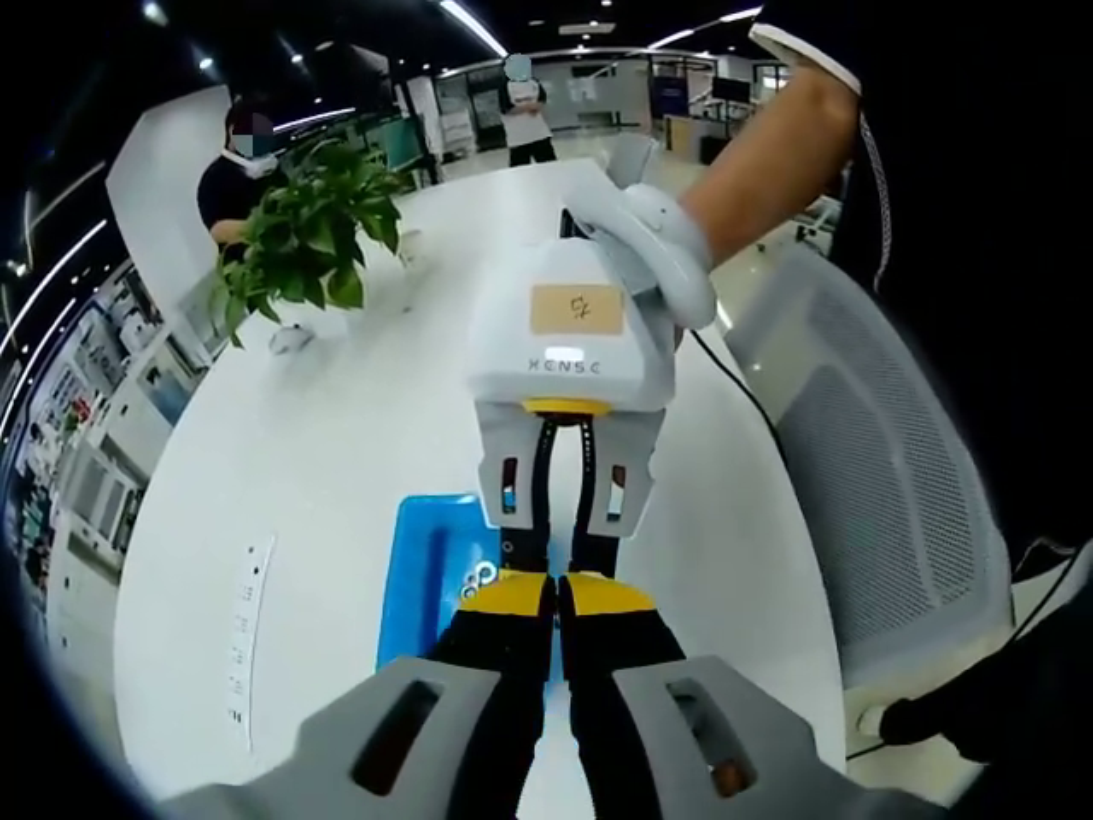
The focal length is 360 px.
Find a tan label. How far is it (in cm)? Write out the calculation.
Position in the image: (564, 308)
Edges: (531, 310), (622, 310)
Span in the image = 622 - 531 = 91 px
Actual span ≈ 2.5 cm
Depth = focal length * actual span / span in the image = 360 * 2.5 / 91 = 9.9 cm
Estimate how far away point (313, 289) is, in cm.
42.5
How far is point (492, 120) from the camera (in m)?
4.607
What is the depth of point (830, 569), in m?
0.242
